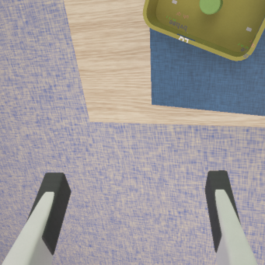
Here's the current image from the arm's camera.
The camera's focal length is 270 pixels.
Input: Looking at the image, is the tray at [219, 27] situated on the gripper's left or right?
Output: Right.
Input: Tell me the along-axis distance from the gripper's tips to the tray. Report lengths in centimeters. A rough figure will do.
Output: 30 centimeters.
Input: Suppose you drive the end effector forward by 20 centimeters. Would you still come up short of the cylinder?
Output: Yes.
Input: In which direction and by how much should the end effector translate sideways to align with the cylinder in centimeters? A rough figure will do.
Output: Right: 8 centimeters.
